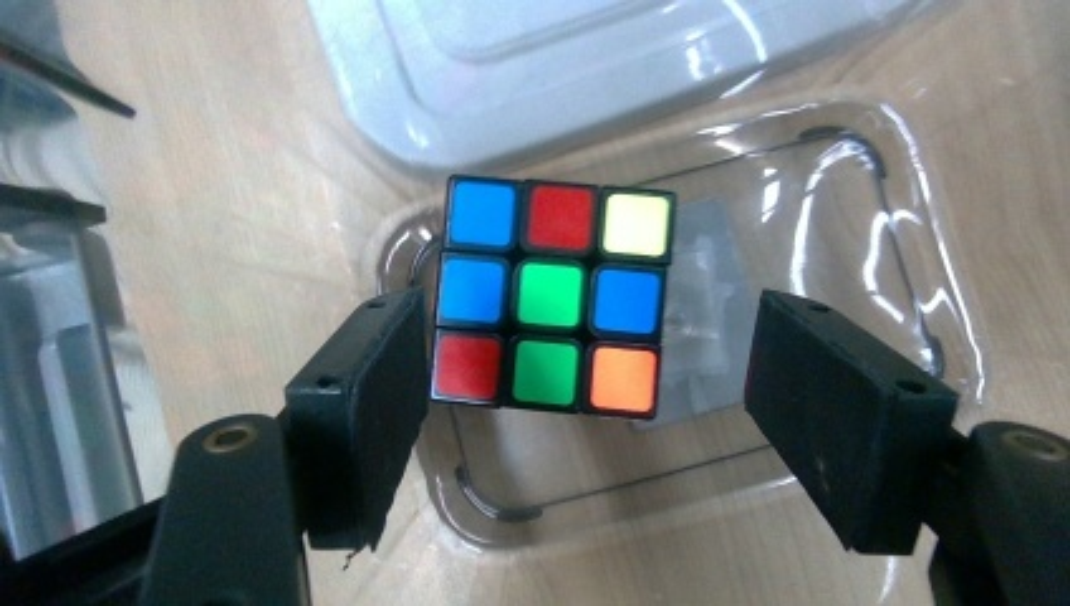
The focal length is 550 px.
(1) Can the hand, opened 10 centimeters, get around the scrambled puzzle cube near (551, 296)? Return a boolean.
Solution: true
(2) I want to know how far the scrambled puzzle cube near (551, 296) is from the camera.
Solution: 133 millimeters
